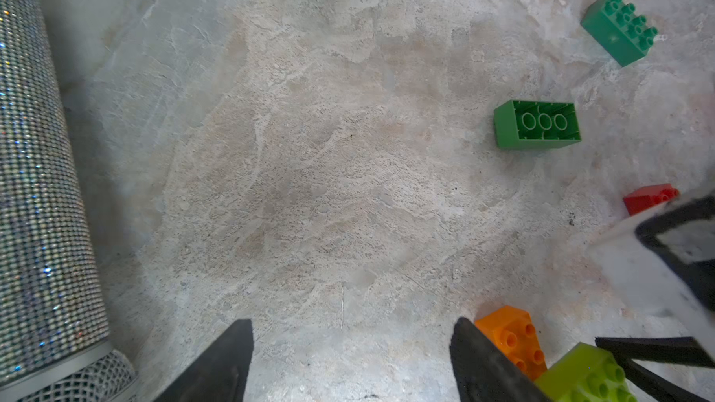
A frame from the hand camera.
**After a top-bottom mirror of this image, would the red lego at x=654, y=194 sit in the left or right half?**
right

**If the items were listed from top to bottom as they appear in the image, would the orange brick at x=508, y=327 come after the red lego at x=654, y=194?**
yes

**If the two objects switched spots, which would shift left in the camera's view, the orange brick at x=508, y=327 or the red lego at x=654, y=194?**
the red lego

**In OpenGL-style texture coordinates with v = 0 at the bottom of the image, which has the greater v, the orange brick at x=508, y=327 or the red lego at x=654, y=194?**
the red lego

